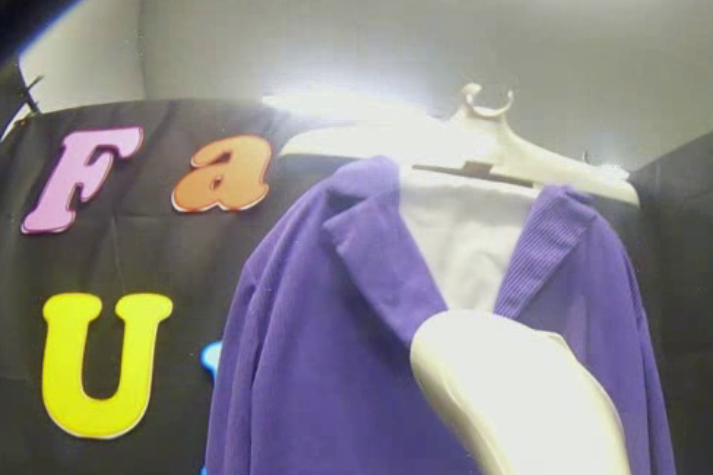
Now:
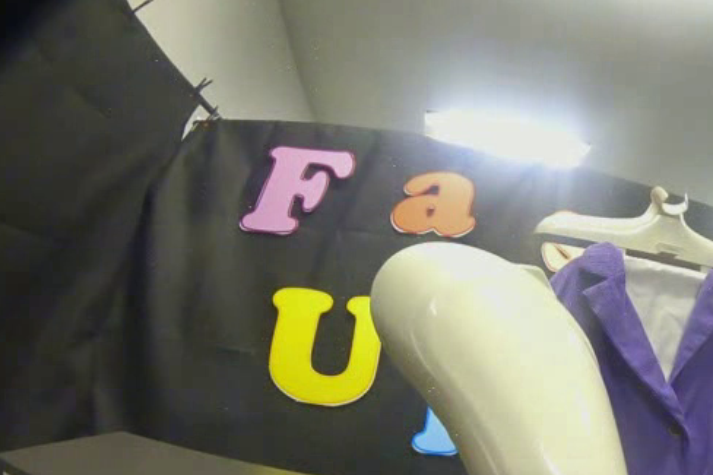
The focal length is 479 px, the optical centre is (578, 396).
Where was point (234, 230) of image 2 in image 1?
[17, 234]
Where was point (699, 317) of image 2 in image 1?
[529, 252]
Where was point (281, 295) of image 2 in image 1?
[51, 305]
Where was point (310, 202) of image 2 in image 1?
[89, 189]
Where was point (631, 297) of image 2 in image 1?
[410, 226]
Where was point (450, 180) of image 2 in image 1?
[245, 145]
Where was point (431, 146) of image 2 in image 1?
[231, 111]
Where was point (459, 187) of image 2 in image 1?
[254, 152]
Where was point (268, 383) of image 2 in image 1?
[44, 416]
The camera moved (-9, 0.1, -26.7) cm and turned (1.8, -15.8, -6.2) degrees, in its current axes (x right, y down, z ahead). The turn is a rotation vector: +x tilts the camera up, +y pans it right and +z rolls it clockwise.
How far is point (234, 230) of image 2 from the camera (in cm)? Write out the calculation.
In image 1: (17, 234)
Lens distortion: too large to triangulate
Depth by eye ≈ 88.8 cm
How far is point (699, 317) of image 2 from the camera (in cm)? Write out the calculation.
In image 1: (529, 252)
Lens distortion: too large to triangulate
Depth by eye ≈ 64.4 cm
